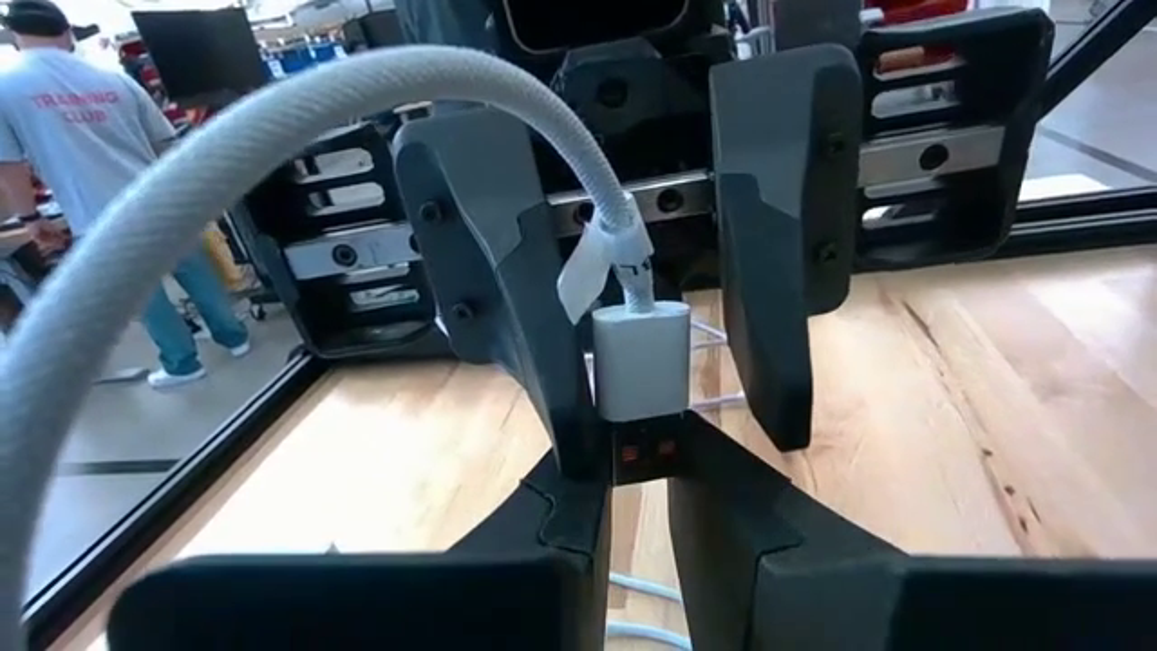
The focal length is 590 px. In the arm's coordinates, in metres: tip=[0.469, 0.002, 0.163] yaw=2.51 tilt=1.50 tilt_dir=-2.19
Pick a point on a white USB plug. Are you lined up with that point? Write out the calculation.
White USB plug: at (644, 362)
Spot straight below the gripper: below the image
Gap right in the image ≈ 0.003 m
Gap up in the image ≈ -0.015 m (measured in the arm's xy plane; from this camera angle, the point appears above the landing spot)
Image right, in the arm's axes = (cos(yaw), sin(yaw)) = (cos(2.51), sin(2.51)) = (-0.807, 0.590)
Image up, in the arm's axes = (-sin(yaw), cos(yaw)) = (-0.590, -0.807)
Move = gap right * image right + gap up * image up = 0.003 * (-0.807, 0.590) + (-0.015) * (-0.590, -0.807) = (0.006, 0.014) m
Goal = tip + move = (0.469, 0.002) + (0.006, 0.014) = (0.475, 0.016) m
Length of the move = sqrt(0.006^2 + 0.014^2) = 0.015 m
Lined up (within 0.02 m)? 0.015 < 0.02, so yes
